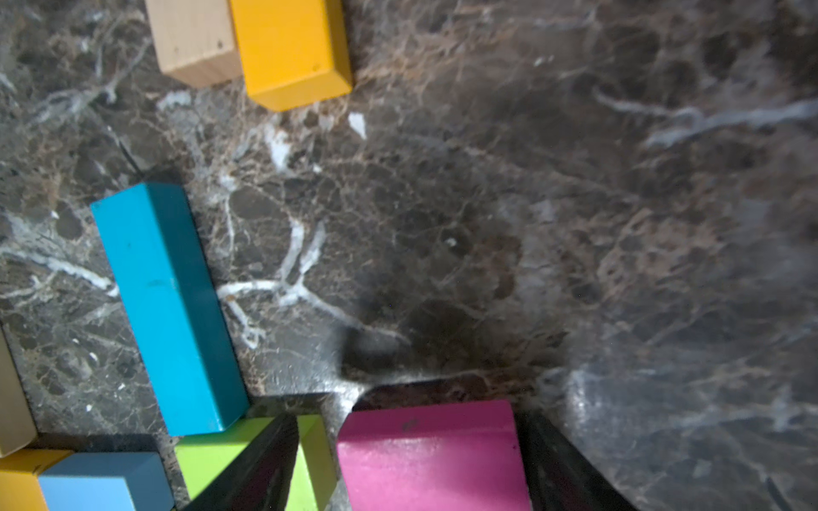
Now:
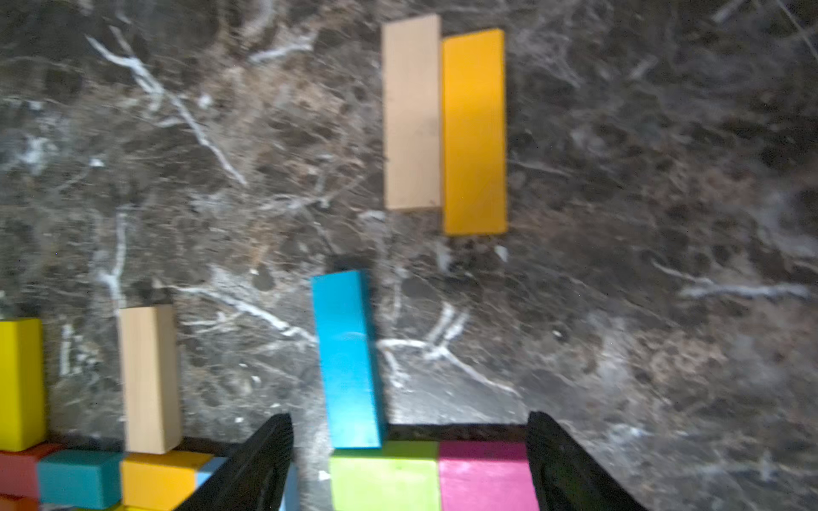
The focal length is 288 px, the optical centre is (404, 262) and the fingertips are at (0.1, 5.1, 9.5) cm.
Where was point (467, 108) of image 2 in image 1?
out of view
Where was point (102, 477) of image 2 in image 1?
out of view
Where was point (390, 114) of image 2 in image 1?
out of view
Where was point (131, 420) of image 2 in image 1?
out of view
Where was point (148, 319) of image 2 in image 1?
out of view
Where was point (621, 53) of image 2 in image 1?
out of view
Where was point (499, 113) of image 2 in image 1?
out of view
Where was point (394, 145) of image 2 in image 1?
out of view
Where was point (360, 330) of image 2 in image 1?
[169, 273]
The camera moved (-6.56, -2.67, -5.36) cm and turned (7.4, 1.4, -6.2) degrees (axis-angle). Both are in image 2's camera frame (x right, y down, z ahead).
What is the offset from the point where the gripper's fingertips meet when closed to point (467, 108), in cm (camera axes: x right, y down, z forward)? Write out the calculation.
Match in image 1: out of view, so can't triangulate
Depth ≈ 14.3 cm
Right of the camera ≈ 3.1 cm
Down from the camera ≈ -7.1 cm
From the fingertips = (right, down, depth) − fingertips = (3.1, -7.1, 14.3) − (0.1, 5.1, 9.5) = (3.0, -12.2, 4.8) cm
Between the fingers? no
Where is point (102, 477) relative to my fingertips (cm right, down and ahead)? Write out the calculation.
Match in image 1: out of view, so can't triangulate
Depth ≈ 19.7 cm
Right of the camera ≈ -20.8 cm
Down from the camera ≈ 13.8 cm
From the fingertips = (right, down, depth) − fingertips = (-20.8, 13.8, 19.7) − (0.1, 5.1, 9.5) = (-20.9, 8.7, 10.2) cm
Between the fingers? no
